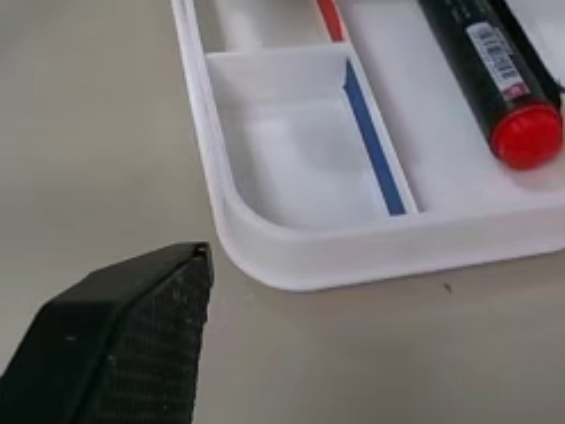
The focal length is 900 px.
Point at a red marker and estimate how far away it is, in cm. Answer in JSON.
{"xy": [522, 124], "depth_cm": 21.1}
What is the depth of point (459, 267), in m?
0.212
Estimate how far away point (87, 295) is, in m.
0.079
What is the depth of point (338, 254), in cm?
18.6
